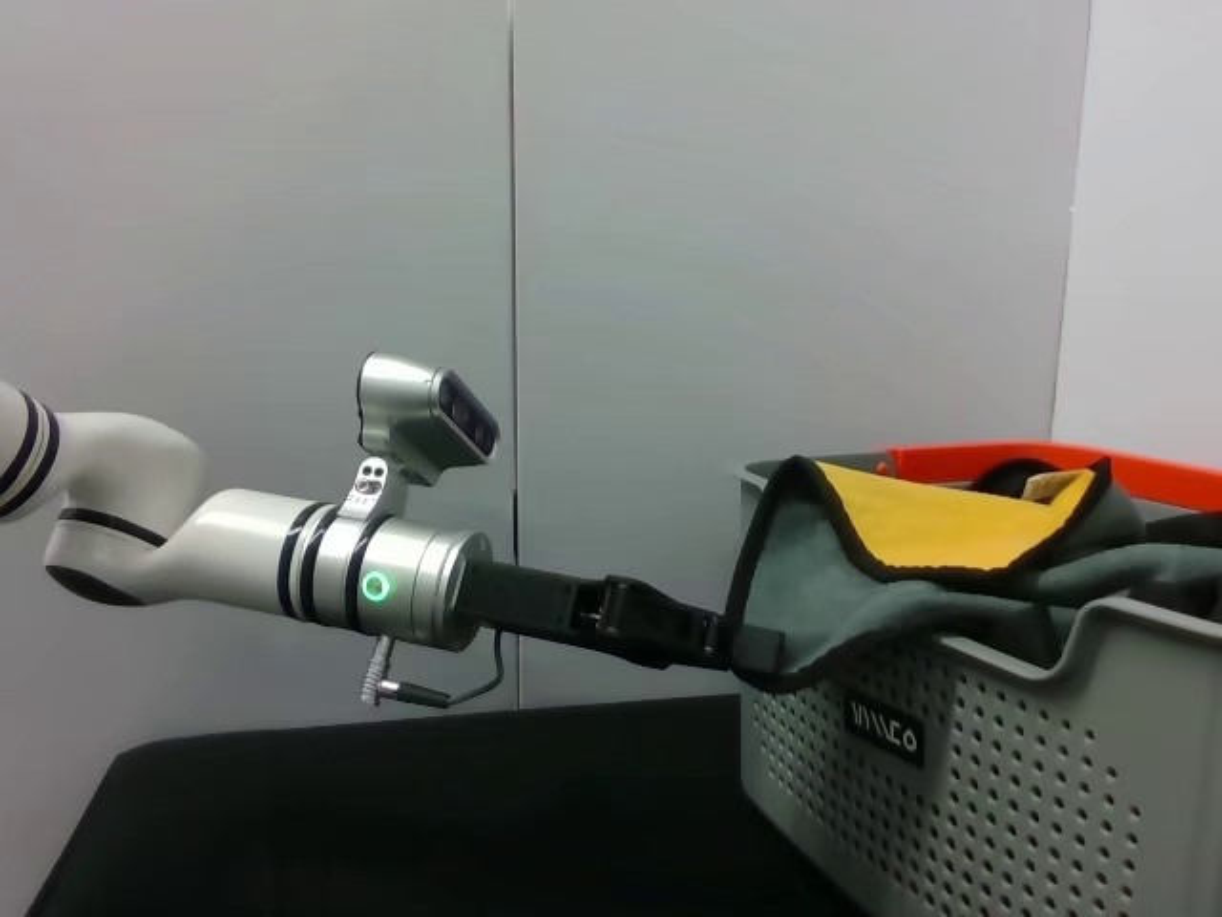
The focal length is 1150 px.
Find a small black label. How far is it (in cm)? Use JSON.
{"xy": [871, 721], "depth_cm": 53.2}
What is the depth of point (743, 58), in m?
0.758
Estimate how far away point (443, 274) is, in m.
0.745
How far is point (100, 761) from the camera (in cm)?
76.2
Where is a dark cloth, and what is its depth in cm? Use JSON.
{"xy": [579, 810], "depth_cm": 67.8}
